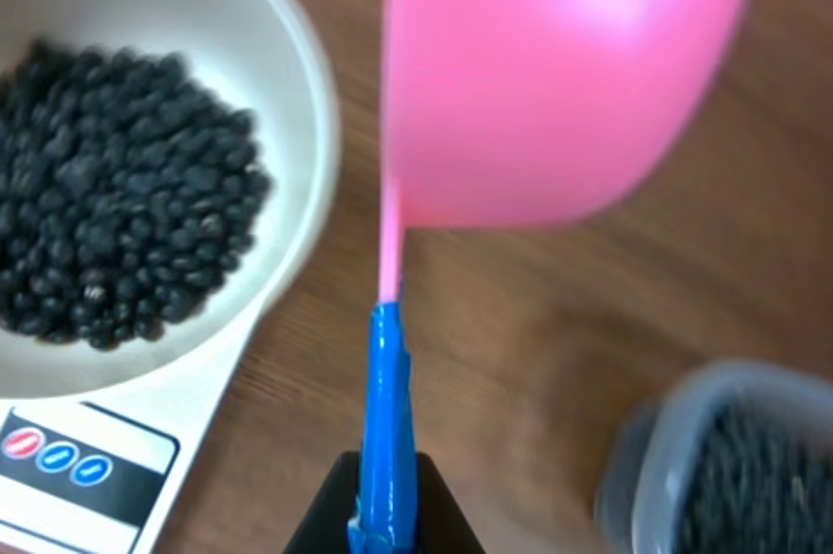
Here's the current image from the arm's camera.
The tool-frame vertical offset from the gripper line to the bowl @ [299, 119] comes out to 34 millimetres up.
The gripper's remaining advance to be level with the bowl @ [299, 119] is 140 millimetres.
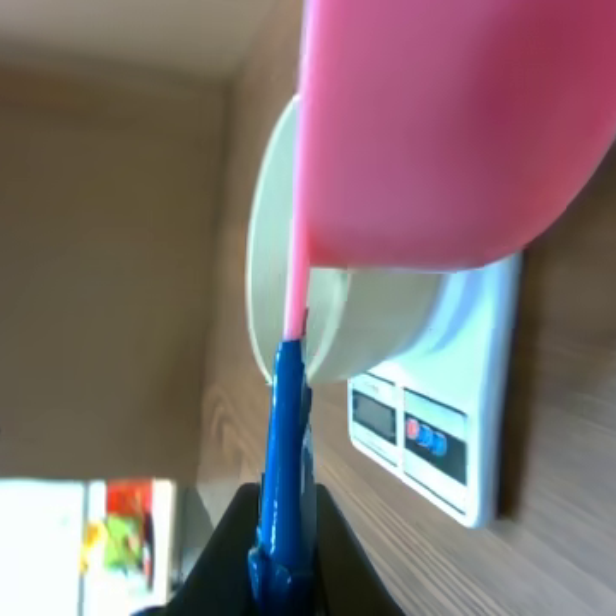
The tool-frame vertical offset from the gripper line to the handle @ [284, 447] comes out to 22 millimetres up.
